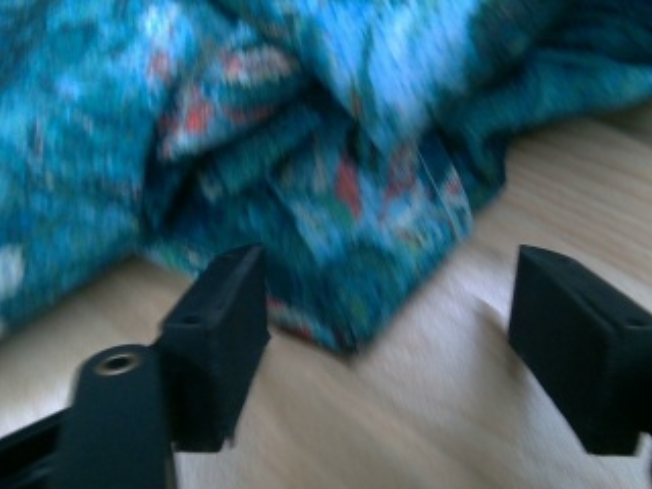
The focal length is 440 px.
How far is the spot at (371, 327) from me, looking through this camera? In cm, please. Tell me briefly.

In this image, the depth of the spot at (371, 327) is roughly 10.9 centimeters.

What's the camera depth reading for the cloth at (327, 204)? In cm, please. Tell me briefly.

In this image, the depth of the cloth at (327, 204) is roughly 12.0 centimeters.

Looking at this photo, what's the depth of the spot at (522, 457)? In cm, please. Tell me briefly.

The spot at (522, 457) appears at a camera distance of 9.4 centimeters.

